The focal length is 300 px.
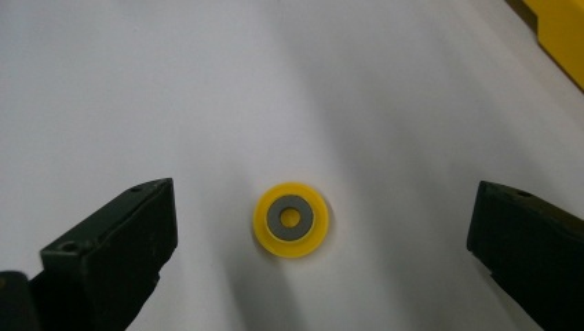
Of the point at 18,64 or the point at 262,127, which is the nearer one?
the point at 262,127

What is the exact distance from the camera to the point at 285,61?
0.154 meters

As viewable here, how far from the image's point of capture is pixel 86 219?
0.065m

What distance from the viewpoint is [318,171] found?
13.0 cm

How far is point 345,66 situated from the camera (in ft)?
0.490

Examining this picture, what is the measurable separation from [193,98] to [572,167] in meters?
0.170

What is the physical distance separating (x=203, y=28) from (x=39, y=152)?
0.104m

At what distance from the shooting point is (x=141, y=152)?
5.53 inches

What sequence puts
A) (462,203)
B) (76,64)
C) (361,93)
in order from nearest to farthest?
(462,203), (361,93), (76,64)

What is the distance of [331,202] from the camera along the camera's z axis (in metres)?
0.125

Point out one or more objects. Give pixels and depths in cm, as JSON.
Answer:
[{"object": "yellow disc", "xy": [291, 219], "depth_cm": 12.1}]

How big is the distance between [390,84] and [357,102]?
1.9 centimetres

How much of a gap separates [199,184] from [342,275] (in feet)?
0.234

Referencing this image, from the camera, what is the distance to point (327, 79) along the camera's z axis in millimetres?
148

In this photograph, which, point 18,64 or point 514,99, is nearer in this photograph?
point 514,99

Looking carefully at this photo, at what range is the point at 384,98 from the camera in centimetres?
14.1

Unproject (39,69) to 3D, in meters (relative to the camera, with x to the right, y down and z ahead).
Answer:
(-0.140, -0.053, 0.165)

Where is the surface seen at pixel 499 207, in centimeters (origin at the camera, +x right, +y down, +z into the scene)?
(5.4, 1.1, 7.7)
